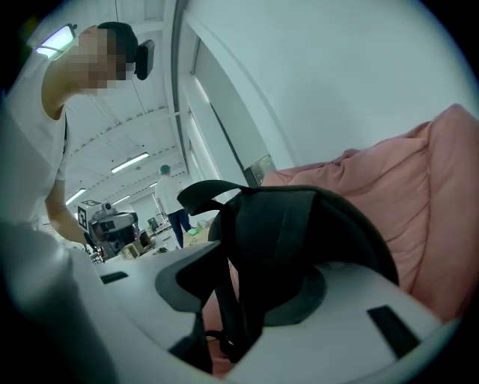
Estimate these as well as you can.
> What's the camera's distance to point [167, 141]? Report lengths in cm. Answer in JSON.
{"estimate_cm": 300.3}
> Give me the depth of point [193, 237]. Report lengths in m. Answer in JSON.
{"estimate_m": 1.089}
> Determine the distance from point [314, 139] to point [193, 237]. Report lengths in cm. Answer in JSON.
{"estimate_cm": 126.5}
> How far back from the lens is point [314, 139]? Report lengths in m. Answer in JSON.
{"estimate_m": 0.285}
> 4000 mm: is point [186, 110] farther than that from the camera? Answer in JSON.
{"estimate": false}
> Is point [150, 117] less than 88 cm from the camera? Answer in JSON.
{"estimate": false}
